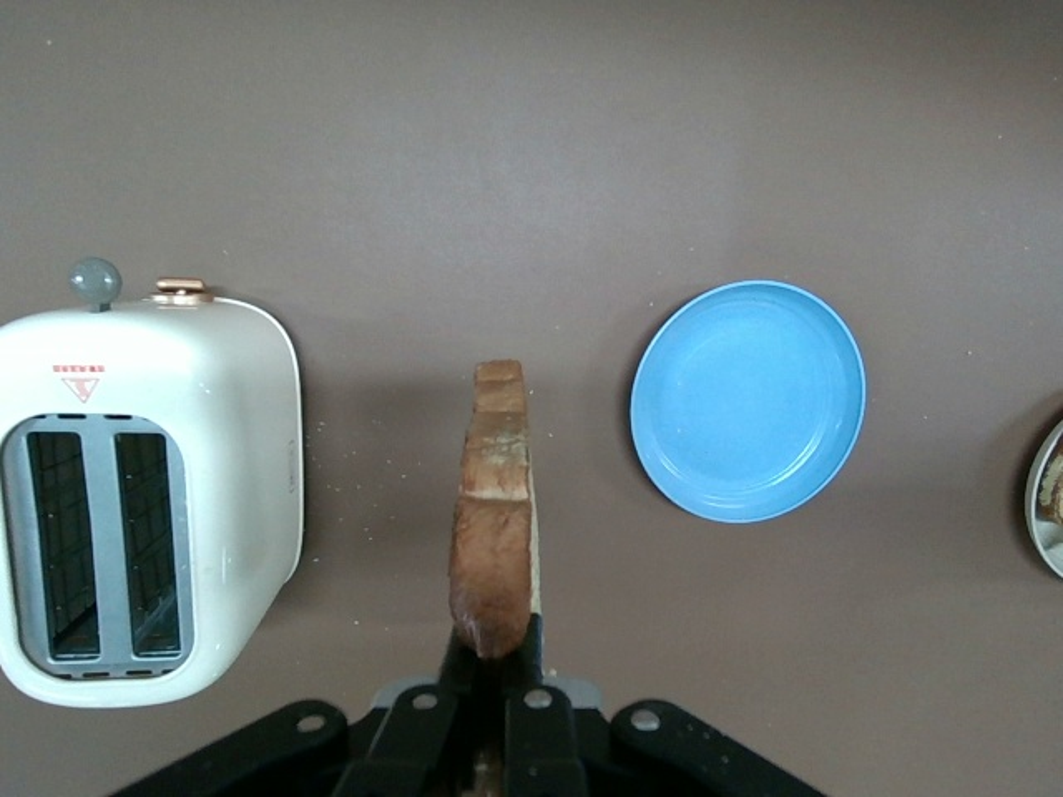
For a two-finger grasp, how wide is the blue plate in cm? Roughly is fine. Reply in plain English.
The true width of the blue plate is 20 cm.

Is it the white toaster or the blue plate that's closer to the camera? Reply in plain English.
In the depth comparison of the white toaster and the blue plate, the closer one is the white toaster.

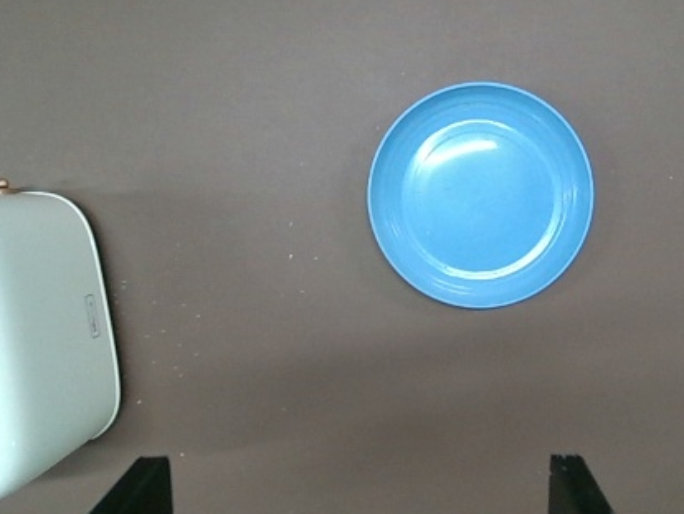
Is it the toaster or the blue plate that's closer to the camera? Reply in plain English.
In the depth comparison of the toaster and the blue plate, the closer one is the toaster.

